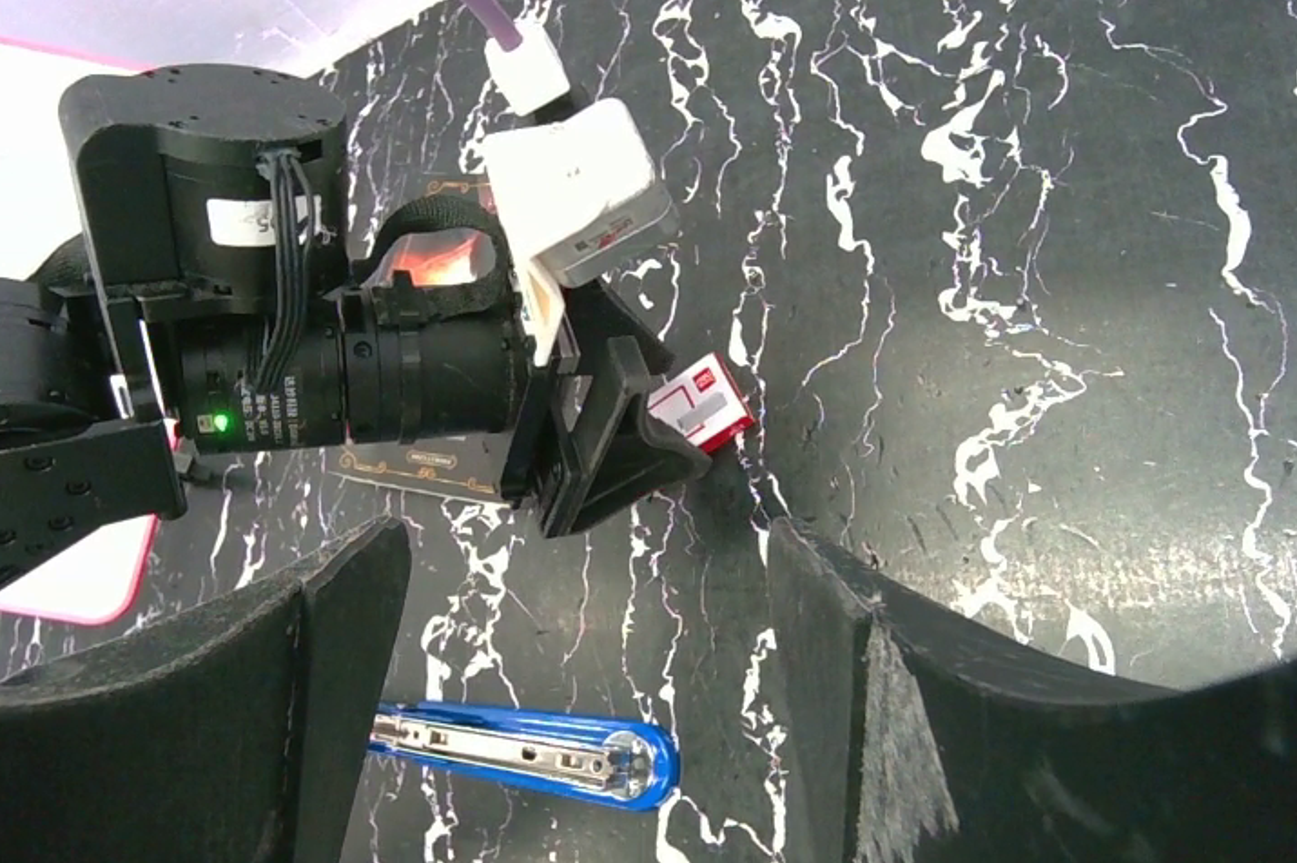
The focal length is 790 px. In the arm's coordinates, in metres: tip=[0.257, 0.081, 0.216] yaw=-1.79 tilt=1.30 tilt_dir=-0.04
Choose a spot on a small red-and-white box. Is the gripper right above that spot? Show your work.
Small red-and-white box: at (699, 401)
Where the gripper would land: (879, 644)
Gap right in the picture ≈ -0.066 m
Gap up in the picture ≈ 0.115 m
Picture right, in the arm's axes = (cos(yaw), sin(yaw)) = (cos(-1.79), sin(-1.79)) = (-0.217, -0.976)
Picture up, in the arm's axes = (-sin(yaw), cos(yaw)) = (0.976, -0.217)
Move = gap right · picture right + gap up · picture up = -0.066 · (-0.217, -0.976) + 0.115 · (0.976, -0.217) = (0.127, 0.039) m
Goal = tip + move = (0.257, 0.081) + (0.127, 0.039) = (0.384, 0.120) m
Length of the move = √(0.127² + 0.039²) = 0.133 m
Lined up (within 0.02 m)? 0.133 ≥ 0.02, so no
